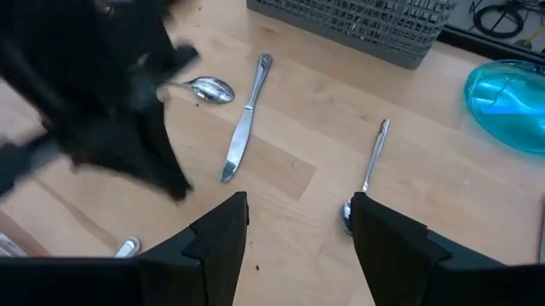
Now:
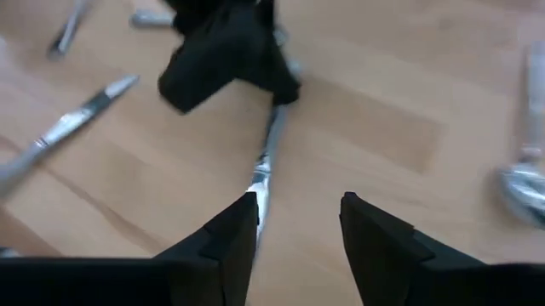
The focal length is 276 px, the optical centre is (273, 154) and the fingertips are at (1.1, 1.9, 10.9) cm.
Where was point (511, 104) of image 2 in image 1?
[362, 159]
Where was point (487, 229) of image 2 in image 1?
[330, 240]
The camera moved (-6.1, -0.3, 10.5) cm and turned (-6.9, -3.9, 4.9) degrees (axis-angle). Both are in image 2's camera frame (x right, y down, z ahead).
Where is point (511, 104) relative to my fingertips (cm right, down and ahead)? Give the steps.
In image 1: (362, 159)
Lens distortion: small
Corrected for the turn = (362, 159) rotated by (6.9, 3.9, -4.9) degrees = (383, 117)
Shift in x = 383 − 511 = -128 px
Pixels from centre = 383 − 273 = 110 px
Depth = (focal length × move right − pixels from centre × move ahead) / shift = (276 × (-6.1) − 110 × 10.5) / (-128) = (-1683.6 − 1155) / (-128) = -2838.6 / (-128) = 22.2 cm
Right of the camera ≈ 19.4 cm
Down from the camera ≈ -4.0 cm
From the fingertips = (right, down, depth) − fingertips = (19.4, -4.0, 22.2) − (1.1, 1.9, 10.9) = (18.3, -5.9, 11.3) cm
Between the fingers? no
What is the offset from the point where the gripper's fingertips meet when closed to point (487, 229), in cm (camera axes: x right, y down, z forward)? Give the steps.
In image 1: (330, 240)
Lens distortion: small
Corrected for the turn = (330, 240) rotated by (6.9, 3.9, -4.9) degrees = (354, 200)
Shift in x = 354 − 487 = -133 px
Pixels from centre = 354 − 273 = 81 px
Depth = (focal length × move right − pixels from centre × move ahead) / shift = (276 × (-6.1) − 81 × 10.5) / (-133) = (-1683.6 − 850.5) / (-133) = -2534.1 / (-133) = 19.1 cm
Right of the camera ≈ 15.0 cm
Down from the camera ≈ 5.2 cm
From the fingertips = (right, down, depth) − fingertips = (15.0, 5.2, 19.1) − (1.1, 1.9, 10.9) = (13.9, 3.3, 8.2) cm
Between the fingers? no
